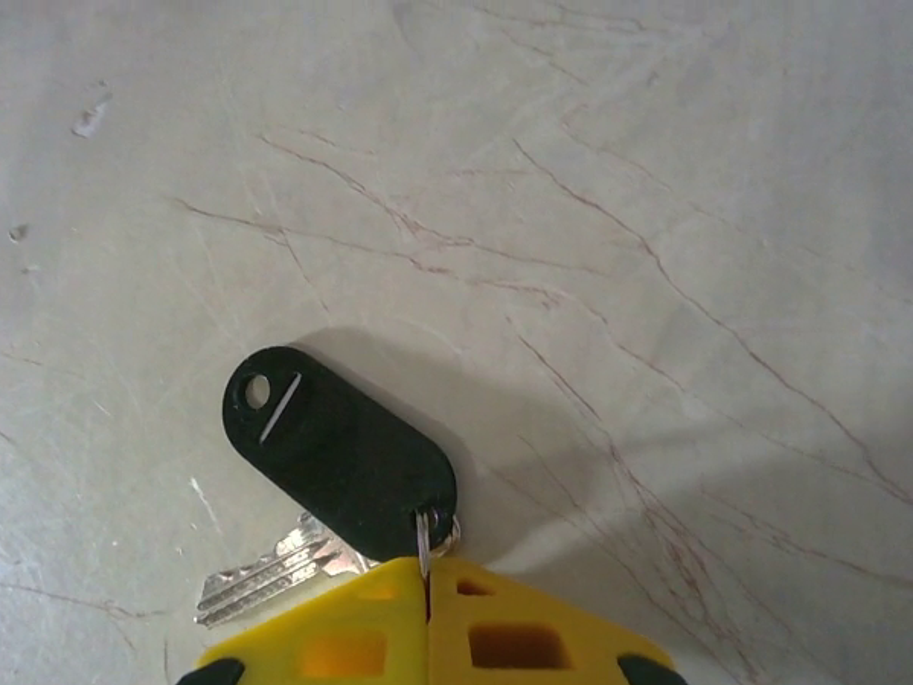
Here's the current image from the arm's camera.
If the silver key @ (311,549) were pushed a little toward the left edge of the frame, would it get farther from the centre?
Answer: Yes
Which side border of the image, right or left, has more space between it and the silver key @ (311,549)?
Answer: Right
